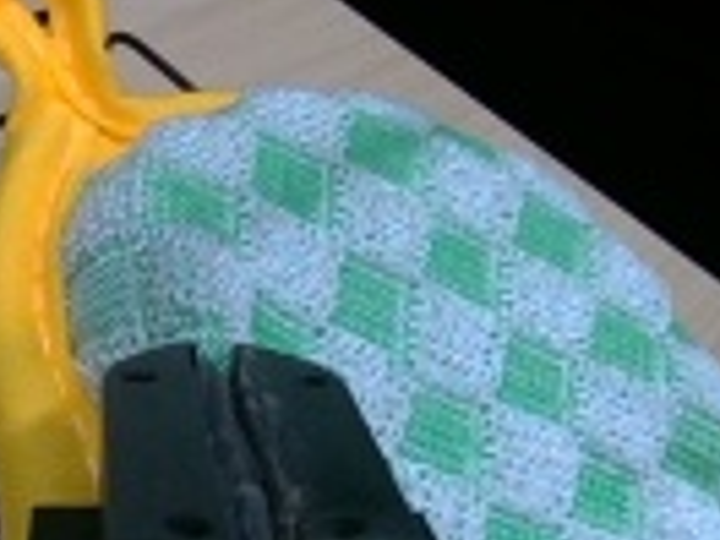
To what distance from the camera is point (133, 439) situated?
9.1 centimetres

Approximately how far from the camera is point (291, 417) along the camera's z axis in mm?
98

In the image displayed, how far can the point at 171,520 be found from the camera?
81mm

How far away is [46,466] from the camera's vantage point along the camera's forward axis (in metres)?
0.11

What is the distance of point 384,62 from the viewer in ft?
1.56

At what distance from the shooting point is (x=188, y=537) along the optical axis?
0.08m

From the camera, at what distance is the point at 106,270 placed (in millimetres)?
130

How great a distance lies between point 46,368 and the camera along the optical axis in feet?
0.39
